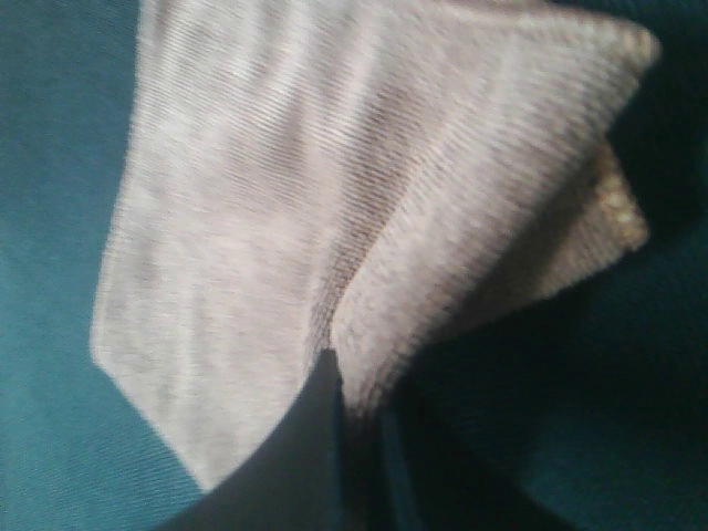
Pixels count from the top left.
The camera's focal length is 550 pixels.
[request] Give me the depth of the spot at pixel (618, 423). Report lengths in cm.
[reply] roughly 11.1cm
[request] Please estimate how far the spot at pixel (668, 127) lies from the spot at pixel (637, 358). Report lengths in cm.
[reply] roughly 4.4cm
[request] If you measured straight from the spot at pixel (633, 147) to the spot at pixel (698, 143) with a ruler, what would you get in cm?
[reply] roughly 1.0cm
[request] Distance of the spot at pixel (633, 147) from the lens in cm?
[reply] roughly 10.5cm
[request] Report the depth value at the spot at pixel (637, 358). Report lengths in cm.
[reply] roughly 10.8cm
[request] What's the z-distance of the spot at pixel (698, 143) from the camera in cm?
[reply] roughly 9.9cm
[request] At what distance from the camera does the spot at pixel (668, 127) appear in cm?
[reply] roughly 10.1cm
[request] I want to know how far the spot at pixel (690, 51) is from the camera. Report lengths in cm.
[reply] roughly 9.8cm
